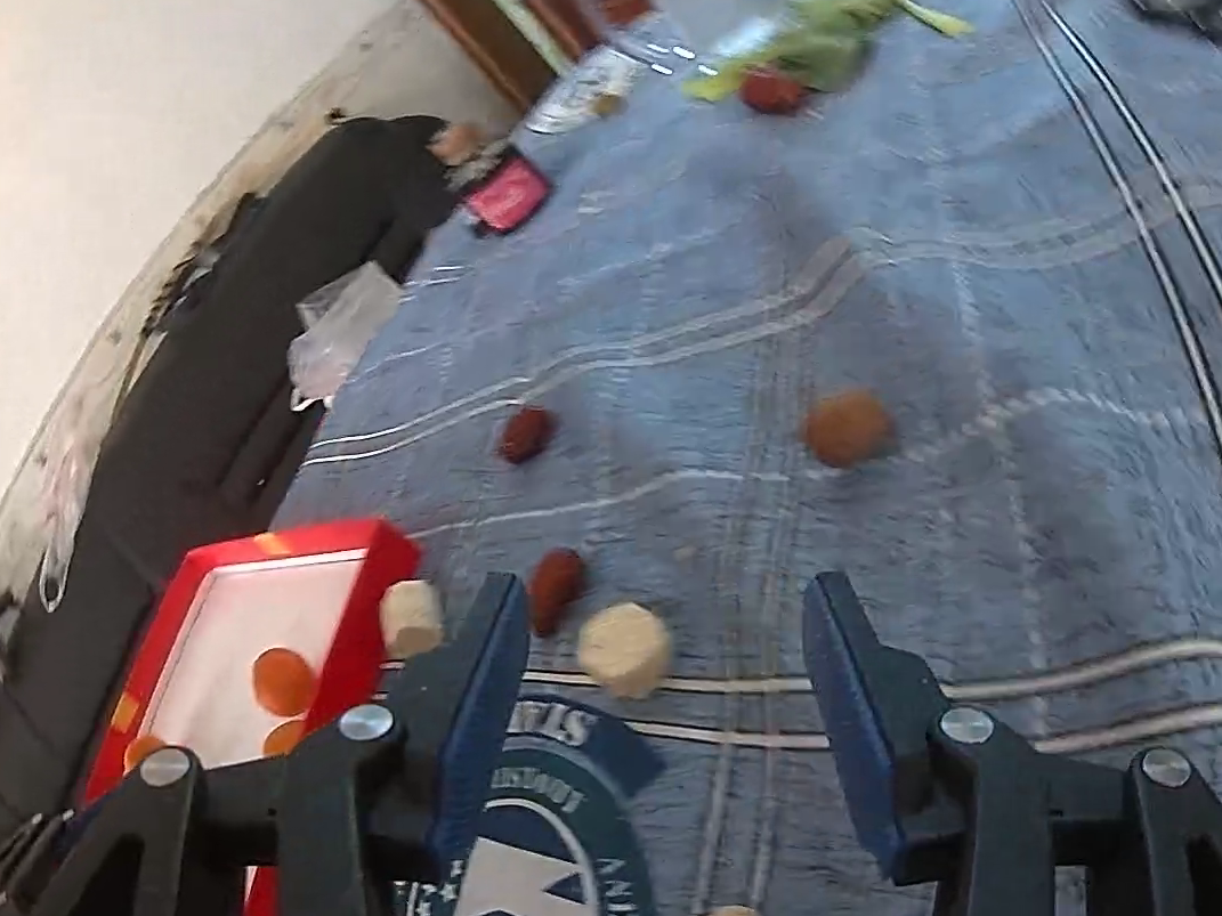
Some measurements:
the red date or the round brown fruit in front	The round brown fruit.
required jaw opening for the round brown fruit	27 mm.
depth to the pale cut chunk	198 mm.
